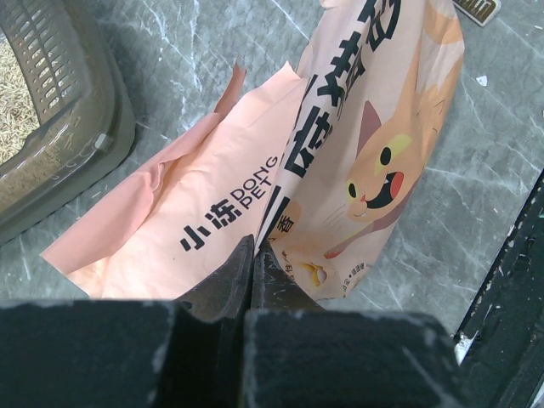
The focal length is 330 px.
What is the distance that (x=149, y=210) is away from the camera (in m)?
0.176

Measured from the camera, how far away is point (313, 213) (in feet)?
0.516

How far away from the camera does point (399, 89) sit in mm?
156

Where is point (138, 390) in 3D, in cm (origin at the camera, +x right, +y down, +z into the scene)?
(-1.2, 1.7, 3.0)

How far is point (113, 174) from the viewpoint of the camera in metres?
0.335

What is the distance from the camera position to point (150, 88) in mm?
342

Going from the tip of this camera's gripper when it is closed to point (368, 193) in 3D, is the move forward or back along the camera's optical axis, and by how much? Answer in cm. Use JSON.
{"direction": "forward", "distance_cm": 2.7}

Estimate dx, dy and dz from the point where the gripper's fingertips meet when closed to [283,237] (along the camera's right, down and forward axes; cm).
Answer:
(1.2, -0.3, 0.2)

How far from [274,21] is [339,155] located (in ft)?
0.781

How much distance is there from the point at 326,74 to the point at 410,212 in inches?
7.48

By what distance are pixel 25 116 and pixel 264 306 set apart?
39.5 centimetres

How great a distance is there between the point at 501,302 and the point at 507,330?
21 mm

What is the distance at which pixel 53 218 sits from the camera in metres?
0.342

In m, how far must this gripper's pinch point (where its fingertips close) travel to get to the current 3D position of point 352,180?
0.057

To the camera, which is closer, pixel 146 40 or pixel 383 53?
pixel 383 53

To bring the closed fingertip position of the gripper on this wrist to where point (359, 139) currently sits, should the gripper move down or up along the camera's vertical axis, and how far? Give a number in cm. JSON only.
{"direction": "up", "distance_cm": 4.8}

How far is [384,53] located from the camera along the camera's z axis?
145 millimetres

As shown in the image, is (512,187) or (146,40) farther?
(146,40)

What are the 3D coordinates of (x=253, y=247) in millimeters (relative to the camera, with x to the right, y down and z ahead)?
(-7, 16, 127)

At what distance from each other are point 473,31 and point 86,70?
13.05 inches

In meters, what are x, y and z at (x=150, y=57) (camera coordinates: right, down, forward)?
(-0.126, -0.156, 0.347)

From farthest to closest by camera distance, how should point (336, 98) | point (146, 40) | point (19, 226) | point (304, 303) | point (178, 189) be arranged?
point (146, 40), point (19, 226), point (178, 189), point (336, 98), point (304, 303)

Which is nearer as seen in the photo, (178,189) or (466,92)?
(178,189)

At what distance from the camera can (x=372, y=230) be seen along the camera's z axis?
0.648 feet

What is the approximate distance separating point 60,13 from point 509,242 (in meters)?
0.416

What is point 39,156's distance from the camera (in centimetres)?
25.5

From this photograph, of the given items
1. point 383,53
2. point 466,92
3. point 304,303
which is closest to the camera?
point 304,303
